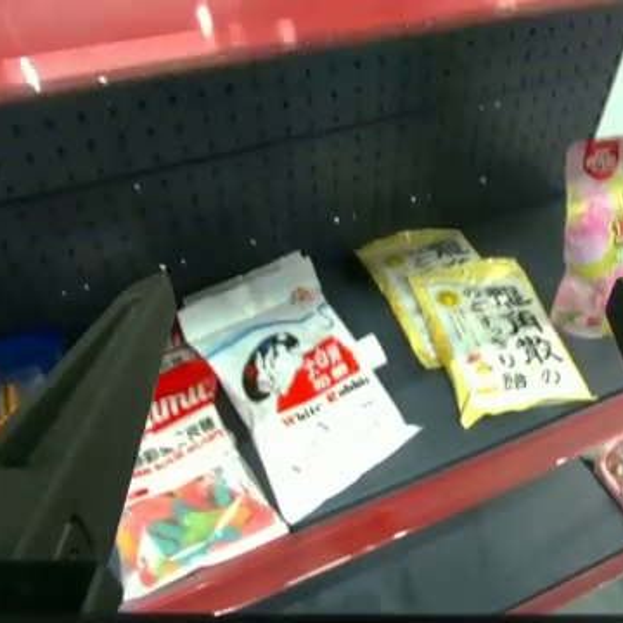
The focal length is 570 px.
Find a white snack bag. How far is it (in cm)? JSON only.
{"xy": [267, 331], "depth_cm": 53.1}
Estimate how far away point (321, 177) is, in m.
0.593
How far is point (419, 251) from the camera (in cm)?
65.5
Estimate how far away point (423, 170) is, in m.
0.643
